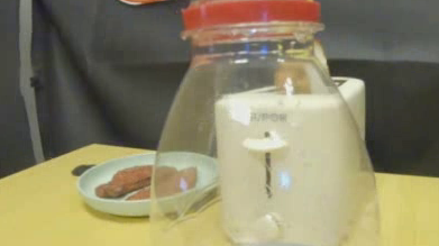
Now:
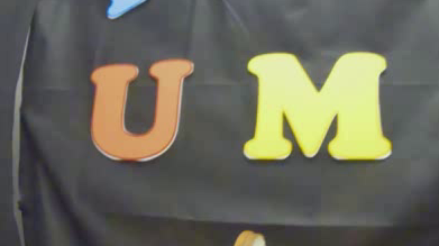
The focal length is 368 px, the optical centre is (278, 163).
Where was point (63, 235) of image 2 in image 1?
[79, 105]
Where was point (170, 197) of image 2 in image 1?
hidden
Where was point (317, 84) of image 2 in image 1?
out of view
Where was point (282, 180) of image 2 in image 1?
[346, 7]
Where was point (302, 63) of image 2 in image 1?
out of view
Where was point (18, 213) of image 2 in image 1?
[32, 97]
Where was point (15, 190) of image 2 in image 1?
[28, 70]
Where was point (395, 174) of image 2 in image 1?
out of view
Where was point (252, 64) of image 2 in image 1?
out of view
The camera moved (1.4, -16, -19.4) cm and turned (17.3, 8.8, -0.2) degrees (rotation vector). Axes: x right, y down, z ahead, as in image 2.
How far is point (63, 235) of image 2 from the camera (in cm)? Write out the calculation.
In image 1: (79, 105)
Lens distortion: too large to triangulate
Estimated depth ~ 97.9 cm
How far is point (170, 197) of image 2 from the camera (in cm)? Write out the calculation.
In image 1: hidden, so can't triangulate
Estimated depth ~ 89.1 cm
